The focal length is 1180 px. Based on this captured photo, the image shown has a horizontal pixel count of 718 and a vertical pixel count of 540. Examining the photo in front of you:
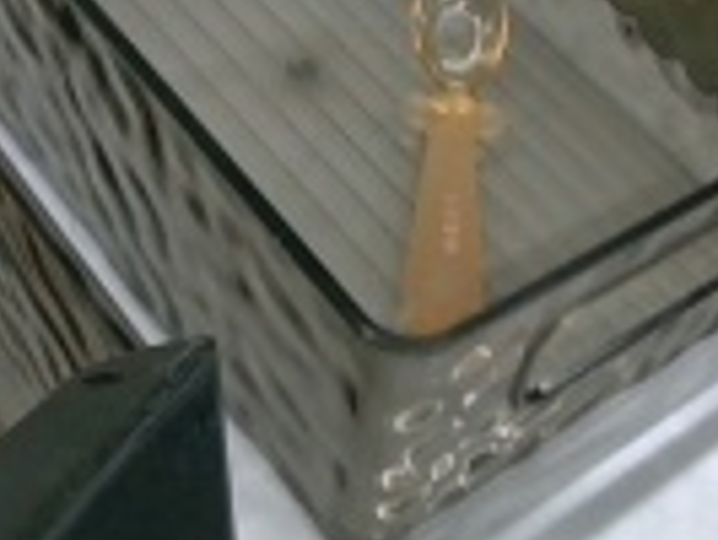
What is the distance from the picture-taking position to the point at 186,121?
0.21 meters

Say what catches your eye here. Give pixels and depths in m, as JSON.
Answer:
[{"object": "small wooden spoon", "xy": [450, 197], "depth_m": 0.296}]

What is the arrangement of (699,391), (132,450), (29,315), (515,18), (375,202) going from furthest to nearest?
(515,18) > (375,202) > (699,391) > (29,315) > (132,450)

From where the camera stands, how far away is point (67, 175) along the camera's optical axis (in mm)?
283

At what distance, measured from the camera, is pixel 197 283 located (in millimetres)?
243

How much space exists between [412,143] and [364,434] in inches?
5.12

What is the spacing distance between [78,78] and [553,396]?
11.5cm

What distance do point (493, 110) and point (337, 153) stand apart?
44 mm

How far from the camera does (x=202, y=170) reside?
215 mm

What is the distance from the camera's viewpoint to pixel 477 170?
30.8cm

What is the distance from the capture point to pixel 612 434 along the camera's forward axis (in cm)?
26.8

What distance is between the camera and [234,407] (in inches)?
10.18

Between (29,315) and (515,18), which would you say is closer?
(29,315)

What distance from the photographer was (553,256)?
299 millimetres

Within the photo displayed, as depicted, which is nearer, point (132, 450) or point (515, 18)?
point (132, 450)

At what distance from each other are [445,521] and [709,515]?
6.1 cm

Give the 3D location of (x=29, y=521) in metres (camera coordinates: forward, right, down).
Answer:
(0.074, -0.019, 0.015)

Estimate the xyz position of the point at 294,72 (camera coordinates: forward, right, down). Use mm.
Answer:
(332, -16, -54)
